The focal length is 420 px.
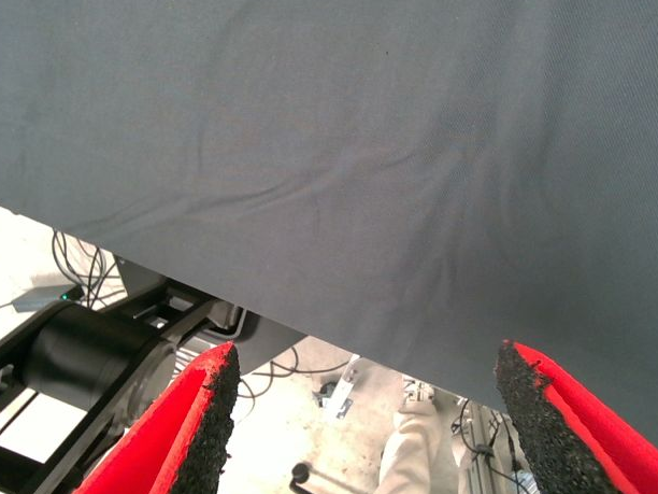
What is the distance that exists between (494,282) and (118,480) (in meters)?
0.21

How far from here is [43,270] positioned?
158.3cm

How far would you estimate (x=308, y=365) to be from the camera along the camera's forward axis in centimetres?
145.1

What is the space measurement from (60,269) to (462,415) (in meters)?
1.52

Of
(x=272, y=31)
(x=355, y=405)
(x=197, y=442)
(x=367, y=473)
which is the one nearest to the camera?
(x=197, y=442)

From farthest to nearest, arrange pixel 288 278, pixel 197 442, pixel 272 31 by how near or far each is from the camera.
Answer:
pixel 288 278 → pixel 272 31 → pixel 197 442

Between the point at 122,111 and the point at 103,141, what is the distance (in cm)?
2.4

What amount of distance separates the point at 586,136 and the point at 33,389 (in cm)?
65.8

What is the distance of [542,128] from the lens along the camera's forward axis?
0.659 ft

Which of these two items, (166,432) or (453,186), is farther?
(453,186)

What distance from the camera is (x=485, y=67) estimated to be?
19.8cm

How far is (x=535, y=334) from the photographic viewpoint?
0.24 metres

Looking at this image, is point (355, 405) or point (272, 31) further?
point (355, 405)

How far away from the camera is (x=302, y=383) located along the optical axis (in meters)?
1.48

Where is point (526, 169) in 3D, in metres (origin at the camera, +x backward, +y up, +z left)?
(-0.209, 0.039, -0.100)

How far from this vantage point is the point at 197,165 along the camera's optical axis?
0.25 m

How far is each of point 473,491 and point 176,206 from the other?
1.06 m

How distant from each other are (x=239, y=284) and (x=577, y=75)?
217 mm

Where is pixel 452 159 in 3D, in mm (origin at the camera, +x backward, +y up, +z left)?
(-216, 45, -64)

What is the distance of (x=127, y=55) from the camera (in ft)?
0.76

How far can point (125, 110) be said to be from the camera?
0.801ft

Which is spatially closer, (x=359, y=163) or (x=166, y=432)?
(x=166, y=432)

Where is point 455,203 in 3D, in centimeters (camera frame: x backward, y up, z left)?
(-22.3, 2.3, -6.8)
